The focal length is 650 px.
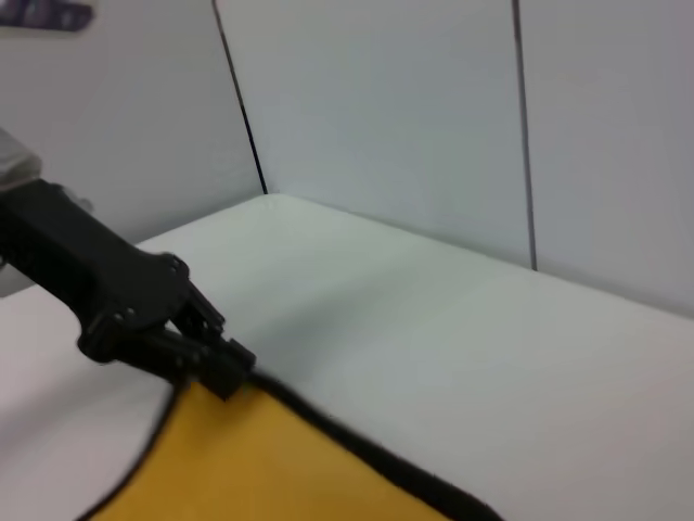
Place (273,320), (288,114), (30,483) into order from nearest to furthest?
1. (30,483)
2. (273,320)
3. (288,114)

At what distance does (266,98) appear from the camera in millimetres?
740

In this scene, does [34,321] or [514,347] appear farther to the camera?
[34,321]

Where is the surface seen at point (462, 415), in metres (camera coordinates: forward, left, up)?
(0.384, -0.063, -0.089)

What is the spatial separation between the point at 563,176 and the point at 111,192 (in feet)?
1.602

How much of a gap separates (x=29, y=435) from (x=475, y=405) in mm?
303

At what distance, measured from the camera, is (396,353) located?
458 mm

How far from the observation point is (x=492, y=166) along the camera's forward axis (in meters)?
0.515

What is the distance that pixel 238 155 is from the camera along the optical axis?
0.834 meters

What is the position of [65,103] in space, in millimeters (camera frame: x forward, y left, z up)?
(669, 291, 160)

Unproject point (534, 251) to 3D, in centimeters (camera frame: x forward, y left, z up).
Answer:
(51.7, -14.1, 0.9)

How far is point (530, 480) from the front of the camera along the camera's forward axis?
0.329 m

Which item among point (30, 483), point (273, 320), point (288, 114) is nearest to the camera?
point (30, 483)

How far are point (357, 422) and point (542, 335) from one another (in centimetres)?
14.2

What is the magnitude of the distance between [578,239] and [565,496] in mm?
215

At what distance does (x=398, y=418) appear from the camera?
39.3 cm

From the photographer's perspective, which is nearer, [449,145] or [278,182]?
[449,145]

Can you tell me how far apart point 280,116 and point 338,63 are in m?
0.139

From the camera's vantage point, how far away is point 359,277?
577mm

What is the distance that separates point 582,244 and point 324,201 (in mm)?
345

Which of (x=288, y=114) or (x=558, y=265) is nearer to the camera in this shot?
(x=558, y=265)

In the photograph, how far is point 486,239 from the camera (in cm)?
55.6

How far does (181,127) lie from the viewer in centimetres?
76.9
